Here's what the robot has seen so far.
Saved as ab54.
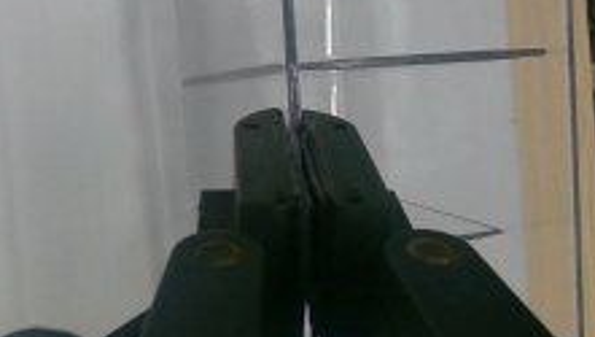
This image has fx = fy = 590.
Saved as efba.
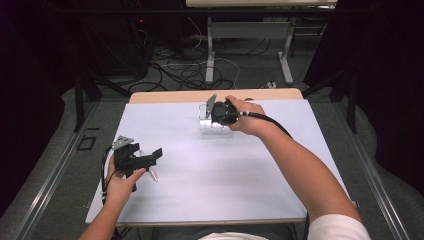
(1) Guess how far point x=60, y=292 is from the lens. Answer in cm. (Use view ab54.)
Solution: 19.3 cm
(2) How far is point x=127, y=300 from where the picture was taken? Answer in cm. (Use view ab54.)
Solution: 20.6 cm
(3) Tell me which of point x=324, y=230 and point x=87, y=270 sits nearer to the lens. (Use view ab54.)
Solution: point x=324, y=230
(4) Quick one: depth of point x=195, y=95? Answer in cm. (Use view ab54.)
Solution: 19.6 cm
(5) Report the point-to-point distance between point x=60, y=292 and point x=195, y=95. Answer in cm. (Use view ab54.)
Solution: 8.0 cm
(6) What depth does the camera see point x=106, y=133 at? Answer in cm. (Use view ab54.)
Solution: 19.9 cm
